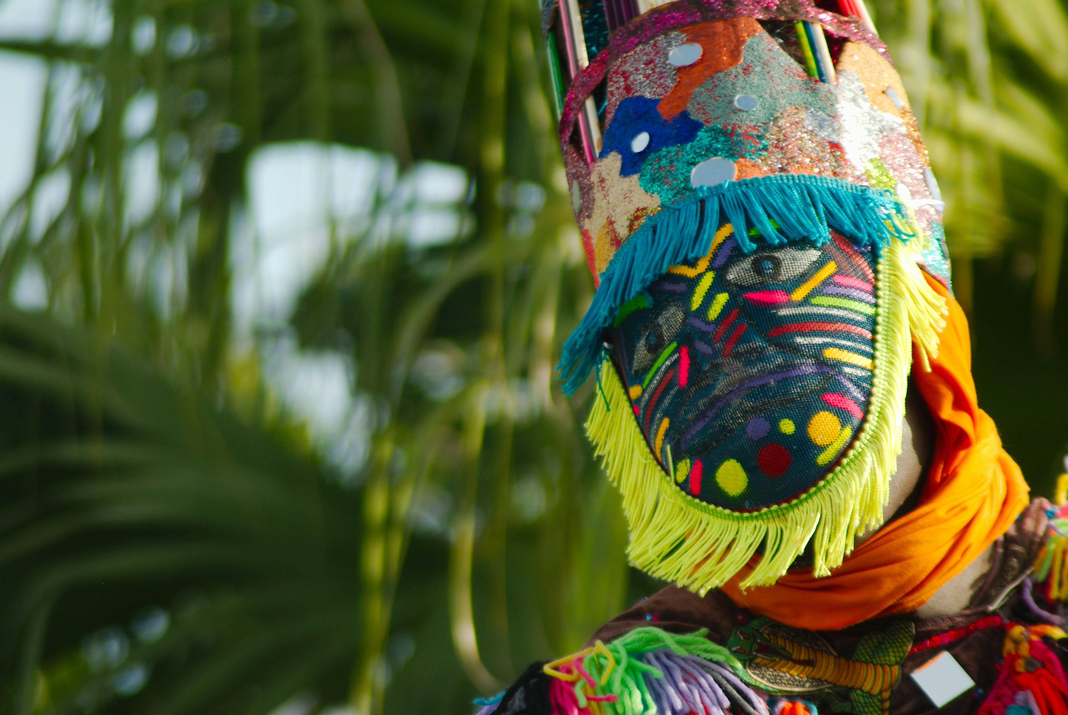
The z-distance from the camera to point (687, 611) is 103.6 centimeters.
The z-distance from the camera to the yellow-green fringe trim at (804, 519) is 91.4 centimeters.
The z-distance from the camera to the orange scarf is 93.1 centimeters.
The z-distance from the camera to point (791, 179) is 96.0 centimeters.
